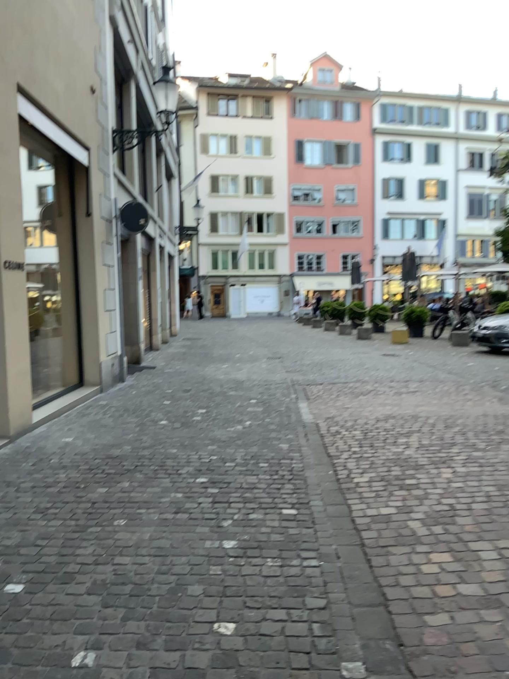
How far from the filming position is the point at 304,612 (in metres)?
2.38

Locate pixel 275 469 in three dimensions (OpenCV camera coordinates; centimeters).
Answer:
(17, 107, 440)

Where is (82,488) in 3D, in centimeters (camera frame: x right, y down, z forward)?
(-119, 108, 391)

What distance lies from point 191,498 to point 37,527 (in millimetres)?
962

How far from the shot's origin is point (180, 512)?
11.5 feet

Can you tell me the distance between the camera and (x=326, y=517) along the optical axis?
3422 millimetres

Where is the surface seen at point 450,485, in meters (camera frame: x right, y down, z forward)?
(1.33, 1.04, 3.82)

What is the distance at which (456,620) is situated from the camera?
2279 millimetres

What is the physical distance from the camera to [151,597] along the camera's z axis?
250 centimetres

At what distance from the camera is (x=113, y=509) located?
352 centimetres

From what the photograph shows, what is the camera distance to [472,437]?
15.7 feet

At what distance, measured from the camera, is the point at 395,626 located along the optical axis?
7.45 ft

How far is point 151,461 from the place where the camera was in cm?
451

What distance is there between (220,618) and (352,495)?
64.4 inches

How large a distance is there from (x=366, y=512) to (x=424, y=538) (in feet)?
1.60
